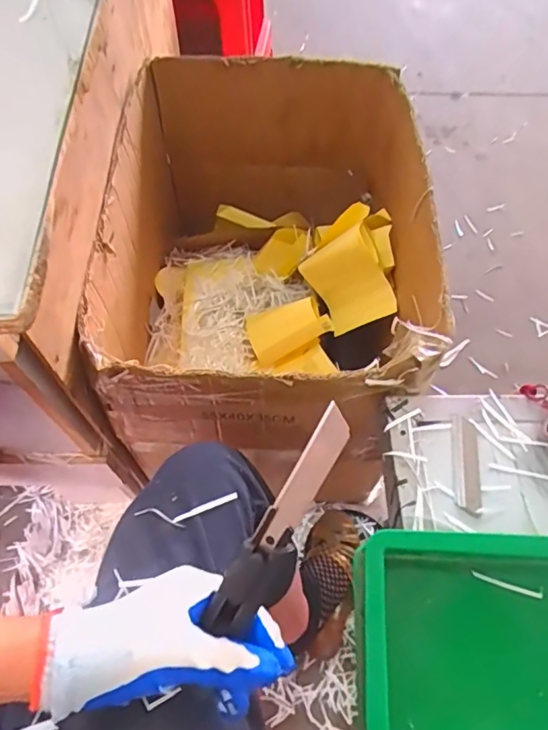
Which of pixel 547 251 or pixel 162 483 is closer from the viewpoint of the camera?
pixel 162 483

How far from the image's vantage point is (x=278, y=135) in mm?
947

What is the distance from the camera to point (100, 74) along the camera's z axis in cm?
64.7

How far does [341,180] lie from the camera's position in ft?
3.294

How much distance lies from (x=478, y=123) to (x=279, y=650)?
1714 mm

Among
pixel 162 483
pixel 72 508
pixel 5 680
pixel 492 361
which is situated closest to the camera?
pixel 5 680

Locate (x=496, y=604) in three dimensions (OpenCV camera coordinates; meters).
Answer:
(0.201, 0.216, 0.461)

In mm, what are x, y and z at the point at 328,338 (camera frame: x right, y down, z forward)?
(91, -44, 858)

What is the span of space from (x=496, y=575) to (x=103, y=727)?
13.79 inches

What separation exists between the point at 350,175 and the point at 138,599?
0.876 metres

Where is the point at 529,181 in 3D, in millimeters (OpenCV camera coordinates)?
(749, -540, 1502)

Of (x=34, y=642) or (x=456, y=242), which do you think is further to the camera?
(x=456, y=242)

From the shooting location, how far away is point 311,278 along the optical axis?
845 mm

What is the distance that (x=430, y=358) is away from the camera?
0.546 metres

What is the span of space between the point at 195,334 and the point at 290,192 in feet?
1.290

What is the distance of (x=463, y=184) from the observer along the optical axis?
150.0 centimetres

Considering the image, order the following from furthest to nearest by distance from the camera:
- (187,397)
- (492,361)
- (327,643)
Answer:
1. (492,361)
2. (327,643)
3. (187,397)

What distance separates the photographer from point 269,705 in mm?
867

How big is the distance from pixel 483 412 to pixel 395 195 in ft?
1.336

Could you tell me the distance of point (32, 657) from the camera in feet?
0.910

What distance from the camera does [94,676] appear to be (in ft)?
0.912

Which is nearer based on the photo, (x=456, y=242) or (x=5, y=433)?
(x=5, y=433)

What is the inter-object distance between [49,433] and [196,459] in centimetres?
28.5
